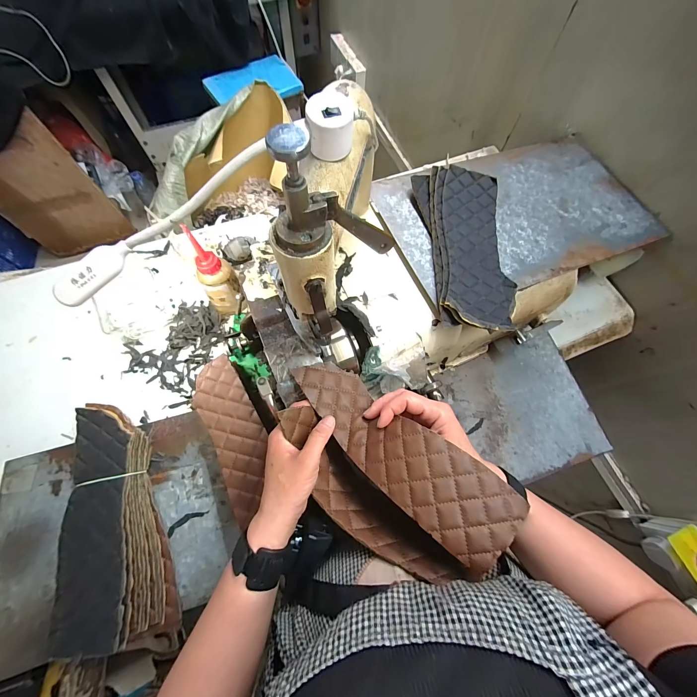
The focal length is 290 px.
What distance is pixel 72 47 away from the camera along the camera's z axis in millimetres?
961

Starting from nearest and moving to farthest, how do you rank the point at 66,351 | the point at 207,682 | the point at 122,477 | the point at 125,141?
the point at 207,682 < the point at 122,477 < the point at 66,351 < the point at 125,141

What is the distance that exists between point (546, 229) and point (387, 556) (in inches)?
19.22

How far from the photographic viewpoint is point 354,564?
0.297 metres

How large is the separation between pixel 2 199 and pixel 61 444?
1.367 m

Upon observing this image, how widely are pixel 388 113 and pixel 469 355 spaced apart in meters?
0.996

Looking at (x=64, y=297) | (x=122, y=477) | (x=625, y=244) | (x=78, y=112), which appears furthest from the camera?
(x=78, y=112)

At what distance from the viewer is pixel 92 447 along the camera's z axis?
387 mm

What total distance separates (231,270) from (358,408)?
30.1 centimetres

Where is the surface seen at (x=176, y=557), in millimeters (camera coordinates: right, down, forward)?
(-232, 282, 396)

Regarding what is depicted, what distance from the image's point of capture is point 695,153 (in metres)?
0.396

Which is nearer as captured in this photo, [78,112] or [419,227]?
[419,227]

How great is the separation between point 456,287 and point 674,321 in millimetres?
419

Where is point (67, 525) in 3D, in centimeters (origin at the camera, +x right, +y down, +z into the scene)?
(-33.6, 21.2, 35.1)

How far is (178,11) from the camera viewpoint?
3.210 ft

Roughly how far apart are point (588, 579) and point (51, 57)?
1.741 meters

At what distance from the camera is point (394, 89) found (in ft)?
3.171

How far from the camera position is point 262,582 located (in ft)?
0.875

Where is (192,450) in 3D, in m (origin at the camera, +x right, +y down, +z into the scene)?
(-0.236, 0.154, 0.445)

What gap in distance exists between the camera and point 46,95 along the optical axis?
3.926ft

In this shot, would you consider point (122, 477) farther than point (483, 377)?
No

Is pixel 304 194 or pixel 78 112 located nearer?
pixel 304 194

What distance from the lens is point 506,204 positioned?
45.7 cm
